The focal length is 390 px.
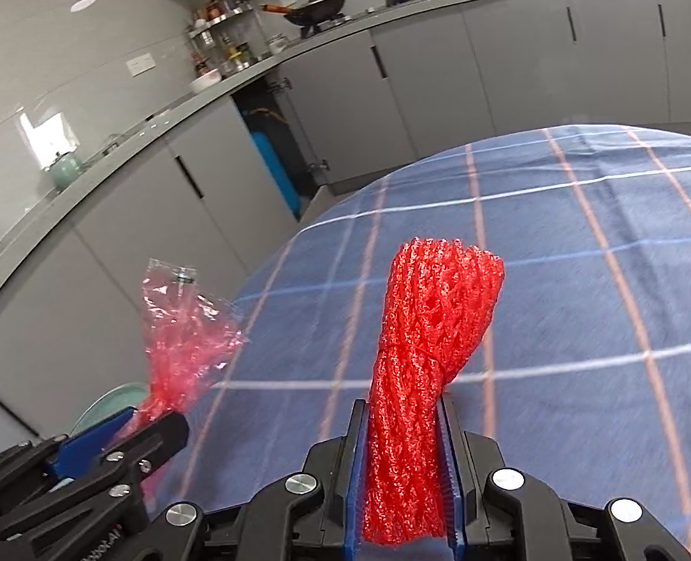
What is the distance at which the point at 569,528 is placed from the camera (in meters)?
0.056

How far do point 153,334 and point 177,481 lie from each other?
118mm

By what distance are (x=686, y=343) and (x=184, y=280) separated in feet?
0.840

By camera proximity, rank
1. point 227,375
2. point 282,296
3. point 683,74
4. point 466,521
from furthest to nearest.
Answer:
1. point 683,74
2. point 282,296
3. point 227,375
4. point 466,521

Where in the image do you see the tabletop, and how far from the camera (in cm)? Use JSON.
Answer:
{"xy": [688, 288], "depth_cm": 17.1}

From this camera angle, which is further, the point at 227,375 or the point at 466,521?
the point at 227,375

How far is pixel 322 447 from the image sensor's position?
9.3cm

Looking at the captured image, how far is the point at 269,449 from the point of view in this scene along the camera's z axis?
0.214m

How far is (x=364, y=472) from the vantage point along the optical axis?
0.297 feet

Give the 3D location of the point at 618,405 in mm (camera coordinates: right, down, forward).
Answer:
(130, 59, 149)

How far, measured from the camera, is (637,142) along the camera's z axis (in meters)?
0.293

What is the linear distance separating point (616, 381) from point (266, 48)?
242.2cm

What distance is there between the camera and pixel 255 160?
1390mm

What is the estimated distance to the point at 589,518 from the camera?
5.9 cm

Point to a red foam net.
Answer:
[421,376]

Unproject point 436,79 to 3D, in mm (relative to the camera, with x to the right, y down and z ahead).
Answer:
(358, -855, 1478)

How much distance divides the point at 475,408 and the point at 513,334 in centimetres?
5.3

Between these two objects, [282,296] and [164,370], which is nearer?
[164,370]

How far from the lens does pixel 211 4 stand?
1730 millimetres
